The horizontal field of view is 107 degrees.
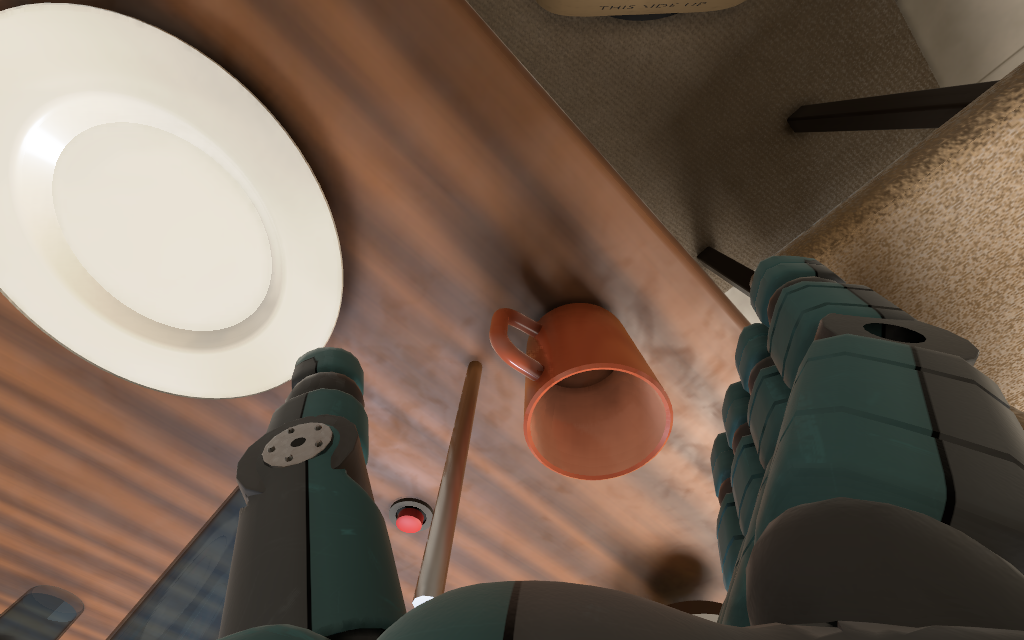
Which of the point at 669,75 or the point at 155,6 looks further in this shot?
the point at 669,75

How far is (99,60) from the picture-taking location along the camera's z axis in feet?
0.712

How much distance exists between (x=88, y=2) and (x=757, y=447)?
1.319 ft

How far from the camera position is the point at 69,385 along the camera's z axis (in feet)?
1.097

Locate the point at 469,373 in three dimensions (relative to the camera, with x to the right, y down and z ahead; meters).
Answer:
(-0.033, 0.042, 0.298)

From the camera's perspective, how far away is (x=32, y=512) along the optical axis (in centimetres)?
40.6

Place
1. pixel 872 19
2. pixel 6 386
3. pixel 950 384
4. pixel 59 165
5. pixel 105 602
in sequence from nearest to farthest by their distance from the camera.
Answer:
pixel 950 384 < pixel 59 165 < pixel 6 386 < pixel 105 602 < pixel 872 19

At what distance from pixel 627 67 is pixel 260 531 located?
3.399 feet

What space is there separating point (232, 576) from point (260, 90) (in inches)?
10.53

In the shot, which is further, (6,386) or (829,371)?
(6,386)

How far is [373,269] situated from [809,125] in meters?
1.020

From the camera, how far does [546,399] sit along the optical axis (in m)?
0.289

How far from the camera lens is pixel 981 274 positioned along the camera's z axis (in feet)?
1.770

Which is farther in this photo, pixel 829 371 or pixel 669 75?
pixel 669 75

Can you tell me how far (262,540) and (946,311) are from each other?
850 mm

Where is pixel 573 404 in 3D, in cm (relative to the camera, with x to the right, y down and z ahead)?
(4.8, 6.6, 29.8)

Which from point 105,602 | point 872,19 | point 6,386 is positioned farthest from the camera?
point 872,19

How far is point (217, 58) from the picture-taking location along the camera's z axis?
229mm

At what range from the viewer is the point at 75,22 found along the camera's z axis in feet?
0.684

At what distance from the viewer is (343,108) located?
239 millimetres

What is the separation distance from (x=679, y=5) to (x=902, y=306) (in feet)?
2.237

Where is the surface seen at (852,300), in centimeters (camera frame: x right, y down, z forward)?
(8.6, -0.5, 9.7)

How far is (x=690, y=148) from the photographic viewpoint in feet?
3.031
